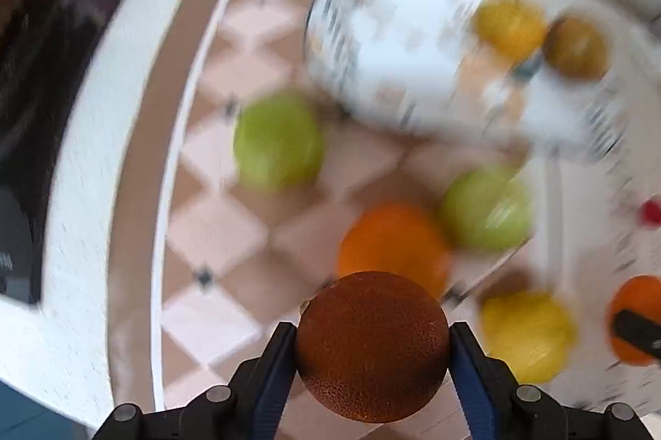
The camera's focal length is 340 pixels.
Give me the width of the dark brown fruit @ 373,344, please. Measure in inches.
2.0in

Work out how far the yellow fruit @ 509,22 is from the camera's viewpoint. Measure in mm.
189mm

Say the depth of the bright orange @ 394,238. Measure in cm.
17.4cm

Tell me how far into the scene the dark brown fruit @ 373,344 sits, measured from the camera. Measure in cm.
10.0cm

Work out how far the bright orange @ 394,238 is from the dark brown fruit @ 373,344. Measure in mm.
82mm

